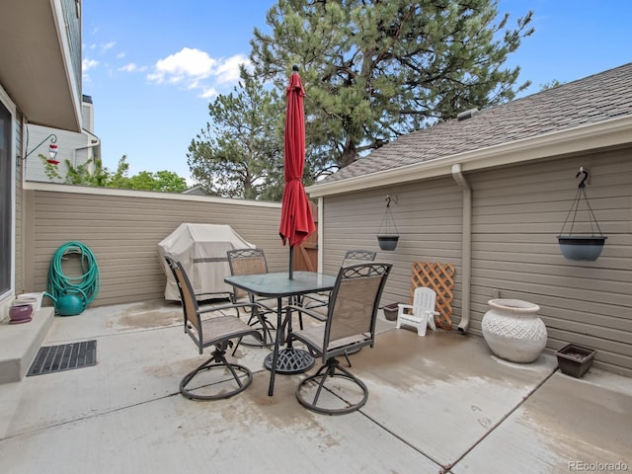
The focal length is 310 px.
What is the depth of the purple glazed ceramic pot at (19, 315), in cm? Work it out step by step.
Endpoints: (8, 313), (32, 313)
Real span ≈ 27.6 cm
Span in pixels = 32 - 8 = 24 px
Depth = focal length · real span / span in pixels = 310 · 27.6 / 24 = 356.5 cm
